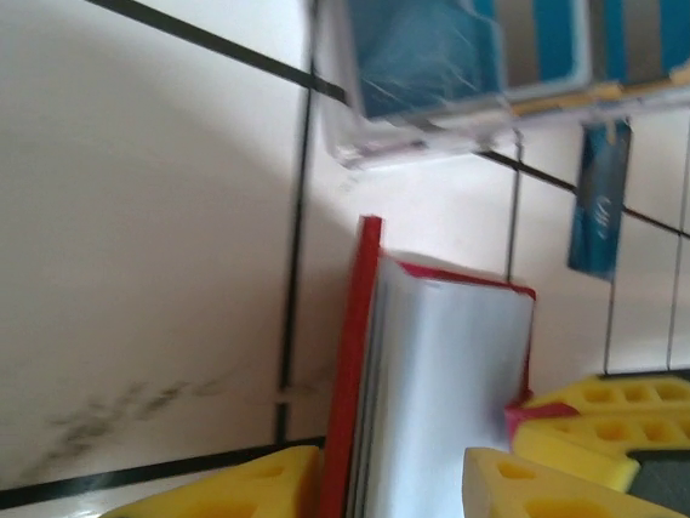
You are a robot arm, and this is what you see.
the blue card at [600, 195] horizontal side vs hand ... right
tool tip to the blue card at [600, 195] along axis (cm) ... 17.0
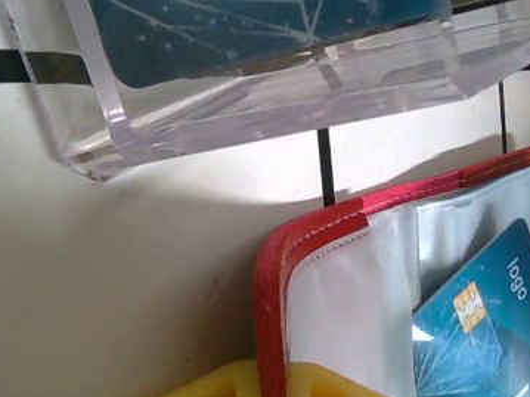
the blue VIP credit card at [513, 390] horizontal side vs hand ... right
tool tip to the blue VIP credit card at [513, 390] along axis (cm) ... 4.3
